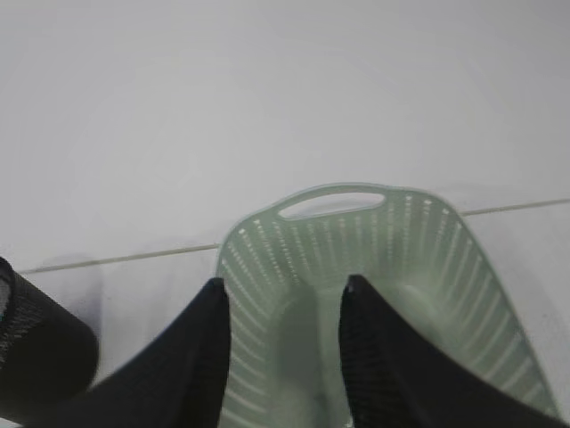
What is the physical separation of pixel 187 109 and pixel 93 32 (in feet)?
0.911

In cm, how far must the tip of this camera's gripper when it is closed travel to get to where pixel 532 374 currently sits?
15.2

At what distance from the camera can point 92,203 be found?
0.444 metres

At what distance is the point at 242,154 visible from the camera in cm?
44.7

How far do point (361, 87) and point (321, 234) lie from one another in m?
0.239

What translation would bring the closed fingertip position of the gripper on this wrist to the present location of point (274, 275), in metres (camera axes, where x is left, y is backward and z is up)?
(0.008, -0.191, -0.030)

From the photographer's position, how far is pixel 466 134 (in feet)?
1.342

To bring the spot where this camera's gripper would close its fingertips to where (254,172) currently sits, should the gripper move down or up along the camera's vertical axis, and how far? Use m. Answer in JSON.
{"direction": "up", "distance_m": 0.050}

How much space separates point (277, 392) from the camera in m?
0.293

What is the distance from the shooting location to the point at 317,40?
54.7 cm

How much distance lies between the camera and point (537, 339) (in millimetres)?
288

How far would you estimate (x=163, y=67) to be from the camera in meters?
0.572

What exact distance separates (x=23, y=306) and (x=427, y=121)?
366 millimetres

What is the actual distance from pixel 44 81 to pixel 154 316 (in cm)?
42.5

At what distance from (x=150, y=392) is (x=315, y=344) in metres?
0.257

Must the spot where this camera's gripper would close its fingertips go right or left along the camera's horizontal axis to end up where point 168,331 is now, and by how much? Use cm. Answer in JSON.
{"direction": "left", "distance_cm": 2.2}

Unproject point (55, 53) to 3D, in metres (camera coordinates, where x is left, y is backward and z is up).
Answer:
(0.340, -0.648, 0.211)

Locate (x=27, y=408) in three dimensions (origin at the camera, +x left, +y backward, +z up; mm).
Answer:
(176, -297, -143)

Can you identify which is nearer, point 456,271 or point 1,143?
point 456,271

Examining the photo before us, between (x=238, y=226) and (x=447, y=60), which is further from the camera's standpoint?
(x=447, y=60)

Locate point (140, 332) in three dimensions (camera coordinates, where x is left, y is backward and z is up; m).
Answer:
(0.116, -0.347, -0.106)

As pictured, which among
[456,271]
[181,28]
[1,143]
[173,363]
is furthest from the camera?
[181,28]

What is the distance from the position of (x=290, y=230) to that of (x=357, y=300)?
0.192 metres

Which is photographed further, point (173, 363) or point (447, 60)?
point (447, 60)

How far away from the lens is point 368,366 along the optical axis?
0.296 ft

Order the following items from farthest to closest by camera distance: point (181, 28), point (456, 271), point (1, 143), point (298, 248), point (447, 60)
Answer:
1. point (181, 28)
2. point (1, 143)
3. point (447, 60)
4. point (298, 248)
5. point (456, 271)

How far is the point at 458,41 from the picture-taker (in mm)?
494
